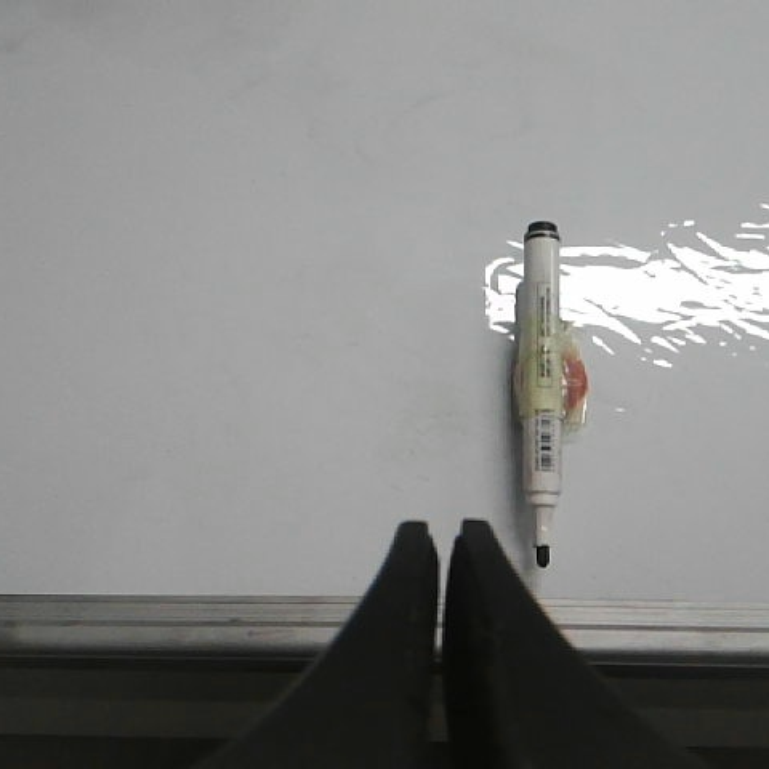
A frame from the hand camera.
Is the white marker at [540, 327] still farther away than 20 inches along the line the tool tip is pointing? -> no
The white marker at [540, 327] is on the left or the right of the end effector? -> right
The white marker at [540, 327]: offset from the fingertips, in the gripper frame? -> right by 1.6 inches, down by 1.1 inches and forward by 7.8 inches
